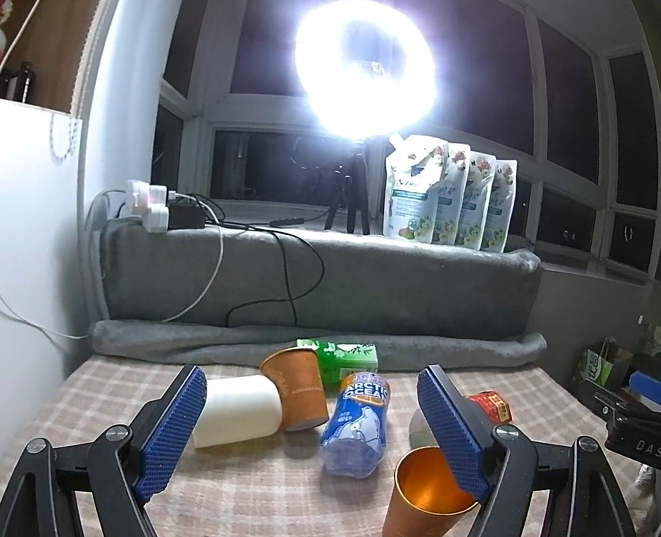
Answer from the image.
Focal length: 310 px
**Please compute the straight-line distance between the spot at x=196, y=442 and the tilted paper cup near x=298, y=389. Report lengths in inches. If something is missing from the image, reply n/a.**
5in

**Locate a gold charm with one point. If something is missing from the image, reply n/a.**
n/a

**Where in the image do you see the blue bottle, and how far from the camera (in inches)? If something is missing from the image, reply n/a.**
x=357, y=427, 10in

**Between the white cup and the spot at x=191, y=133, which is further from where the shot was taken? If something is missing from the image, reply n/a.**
The spot at x=191, y=133

